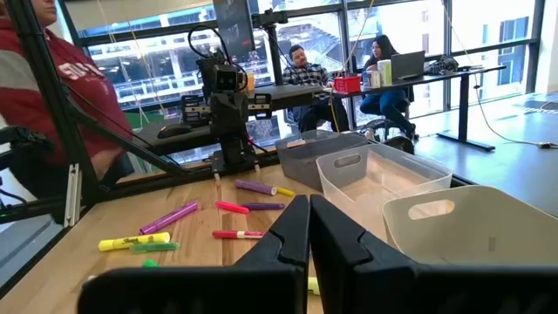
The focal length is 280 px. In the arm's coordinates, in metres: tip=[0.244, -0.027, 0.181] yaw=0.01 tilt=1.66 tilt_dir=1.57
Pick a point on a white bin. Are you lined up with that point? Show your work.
White bin: pixel (494, 231)
Going straight down, the gripper lands: below the picture
Offset right in the picture: about 0.208 m
Offset up in the picture: about 0.192 m
Picture right, in the arm's axes = (cos(yaw), sin(yaw)) = (cos(0.01), sin(0.01)) = (1.000, 0.010)
Picture up, in the arm's axes = (-sin(yaw), cos(yaw)) = (-0.010, 1.000)
Move = offset right * picture right + offset up * picture up = 0.208 * (1.000, 0.010) + 0.192 * (-0.010, 1.000) = (0.206, 0.194) m
Goal = tip + move = (0.244, -0.027) + (0.206, 0.194) = (0.450, 0.167) m
Distance to move = sqrt(0.206^2 + 0.194^2) = 0.283 m
Lined up (within 0.02 m)? 0.283 >= 0.02, so no
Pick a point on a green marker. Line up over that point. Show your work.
Green marker: pixel (142, 248)
Going straight down, the gripper lands: below the picture
Offset right in the picture: about -0.278 m
Offset up in the picture: about 0.304 m
Picture right, in the arm's axes = (cos(yaw), sin(yaw)) = (cos(0.01), sin(0.01)) = (1.000, 0.010)
Picture up, in the arm's axes = (-sin(yaw), cos(yaw)) = (-0.010, 1.000)
Move = offset right * picture right + offset up * picture up = -0.278 * (1.000, 0.010) + 0.304 * (-0.010, 1.000) = (-0.281, 0.301) m
Goal = tip + move = (0.244, -0.027) + (-0.281, 0.301) = (-0.037, 0.274) m
Distance to move = sqrt((-0.281)^2 + 0.301^2) = 0.412 m
Lined up before the move (within 0.02 m)? 0.412 >= 0.02, so no
